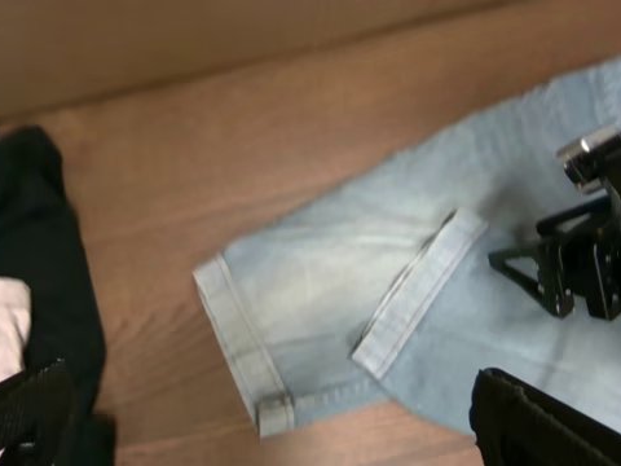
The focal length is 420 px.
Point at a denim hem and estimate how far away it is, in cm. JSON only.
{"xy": [415, 289], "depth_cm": 44.4}
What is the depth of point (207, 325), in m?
0.440
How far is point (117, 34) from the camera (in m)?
0.393
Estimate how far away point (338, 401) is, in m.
0.422
